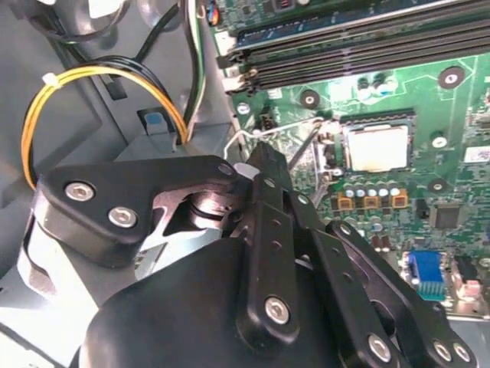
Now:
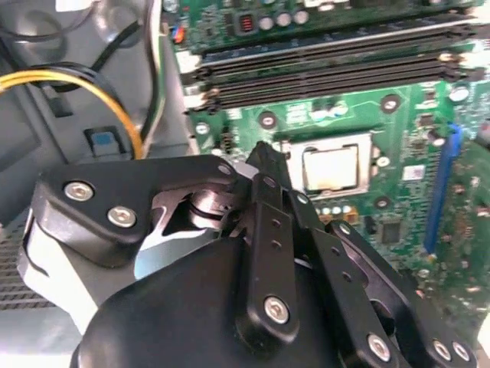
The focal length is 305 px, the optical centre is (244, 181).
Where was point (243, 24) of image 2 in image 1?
[280, 0]
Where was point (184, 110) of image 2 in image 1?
[225, 90]
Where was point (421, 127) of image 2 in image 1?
[489, 103]
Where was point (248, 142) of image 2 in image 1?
[289, 122]
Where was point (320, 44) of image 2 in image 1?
[361, 19]
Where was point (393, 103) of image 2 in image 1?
[455, 77]
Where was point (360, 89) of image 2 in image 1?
[414, 62]
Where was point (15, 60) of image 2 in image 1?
[78, 52]
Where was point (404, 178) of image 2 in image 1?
[466, 160]
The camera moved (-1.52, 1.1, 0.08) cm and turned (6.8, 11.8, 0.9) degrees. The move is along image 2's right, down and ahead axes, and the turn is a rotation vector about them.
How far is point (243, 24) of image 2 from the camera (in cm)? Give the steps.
In image 1: (280, 0)
Lens distortion: small
Without the rotation = (280, 0) rotated by (-6.8, -11.8, -0.9) degrees = (214, 46)
Shift in x = 214 − 243 = -29 px
Pixels from centre = 214 − 244 = -30 px
Depth = (focal length × move right − pixels from centre × move ahead) ÷ shift = (305 × (-1.52) − (-30) × 0.08) ÷ (-29) = (-463.6 − (-2.4)) ÷ (-29) = -461.2 ÷ (-29) = 15.9 cm
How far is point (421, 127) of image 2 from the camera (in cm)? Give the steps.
In image 1: (489, 103)
Lens distortion: small
Without the rotation = (489, 103) rotated by (-6.8, -11.8, -0.9) degrees = (395, 145)
Shift in x = 395 − 421 = -26 px
Pixels from centre = 395 − 244 = 151 px
Depth = (focal length × move right − pixels from centre × move ahead) ÷ shift = (305 × (-1.52) − 151 × 0.08) ÷ (-26) = (-463.6 − 12.08) ÷ (-26) = -475.68 ÷ (-26) = 18.3 cm
